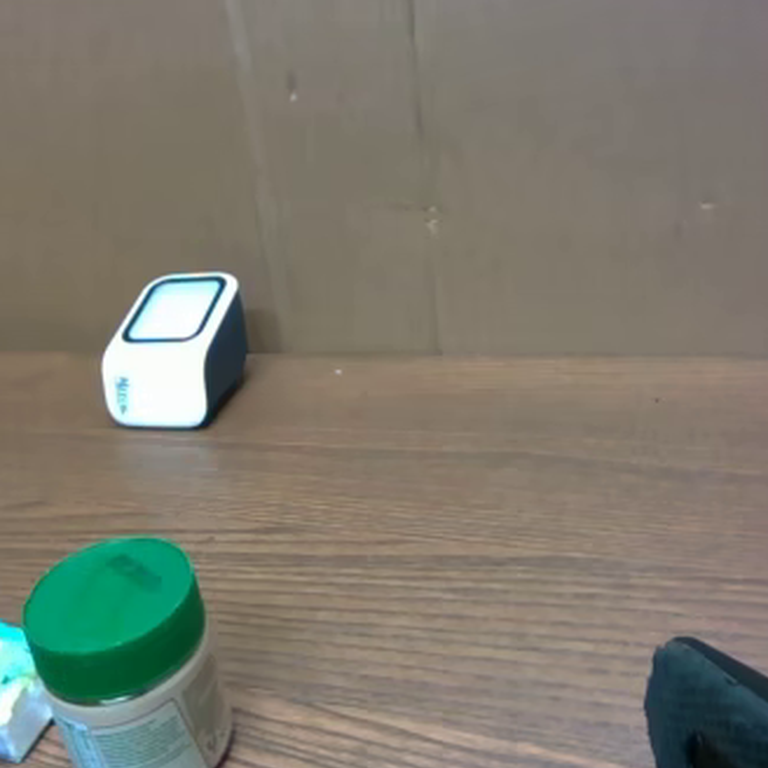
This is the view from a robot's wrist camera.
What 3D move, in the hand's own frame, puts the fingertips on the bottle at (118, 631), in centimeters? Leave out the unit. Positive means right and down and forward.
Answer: [-5.9, 11.3, 13.4]
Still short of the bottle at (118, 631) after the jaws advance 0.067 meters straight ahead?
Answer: Yes.
